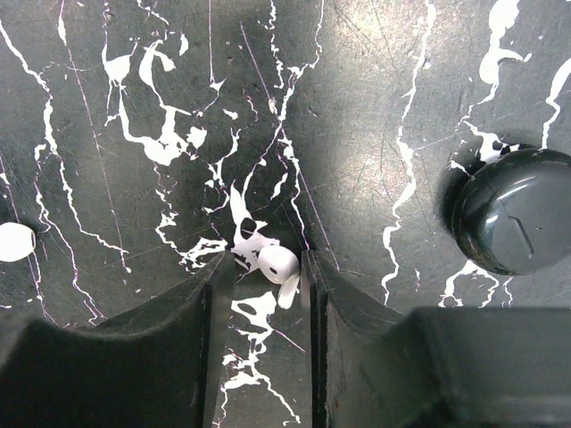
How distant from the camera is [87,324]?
6.68 inches

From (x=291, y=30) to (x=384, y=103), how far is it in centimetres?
4.0

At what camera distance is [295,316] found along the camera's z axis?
16.7 centimetres

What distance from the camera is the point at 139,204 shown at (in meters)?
0.141

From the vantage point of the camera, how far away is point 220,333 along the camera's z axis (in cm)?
10.9

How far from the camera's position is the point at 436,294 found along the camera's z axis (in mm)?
161

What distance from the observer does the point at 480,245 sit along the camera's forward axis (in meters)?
0.128

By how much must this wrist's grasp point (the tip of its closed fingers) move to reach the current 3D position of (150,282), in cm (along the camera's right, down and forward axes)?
(-5.3, 1.3, 0.9)

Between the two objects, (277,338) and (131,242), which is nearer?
(131,242)

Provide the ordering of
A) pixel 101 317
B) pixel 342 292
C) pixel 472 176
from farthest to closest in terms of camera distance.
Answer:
1. pixel 101 317
2. pixel 472 176
3. pixel 342 292

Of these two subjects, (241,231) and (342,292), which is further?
(241,231)

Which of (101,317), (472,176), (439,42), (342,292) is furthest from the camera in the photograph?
(101,317)

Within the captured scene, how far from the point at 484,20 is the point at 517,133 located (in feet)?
0.137

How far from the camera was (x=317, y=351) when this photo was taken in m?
0.084

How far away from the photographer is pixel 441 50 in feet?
0.380

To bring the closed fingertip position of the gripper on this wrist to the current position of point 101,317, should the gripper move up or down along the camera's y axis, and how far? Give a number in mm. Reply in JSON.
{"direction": "down", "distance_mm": 32}

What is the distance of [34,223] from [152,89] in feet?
0.258

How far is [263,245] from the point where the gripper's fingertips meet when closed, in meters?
0.005

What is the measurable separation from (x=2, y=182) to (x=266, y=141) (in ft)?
0.348

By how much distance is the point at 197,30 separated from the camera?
0.113 meters

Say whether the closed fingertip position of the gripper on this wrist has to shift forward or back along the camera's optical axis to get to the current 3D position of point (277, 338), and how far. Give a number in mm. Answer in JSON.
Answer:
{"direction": "forward", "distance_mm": 24}

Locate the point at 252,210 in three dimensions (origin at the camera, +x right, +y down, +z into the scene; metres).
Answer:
(-0.013, -0.003, 0.142)

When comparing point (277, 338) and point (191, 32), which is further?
point (277, 338)

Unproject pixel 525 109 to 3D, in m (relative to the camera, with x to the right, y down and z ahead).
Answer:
(0.085, -0.039, 0.124)

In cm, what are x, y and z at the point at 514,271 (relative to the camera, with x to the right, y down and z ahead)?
(8.7, 2.1, 13.2)

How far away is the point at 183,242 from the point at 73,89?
0.227 feet

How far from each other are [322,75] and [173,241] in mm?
89
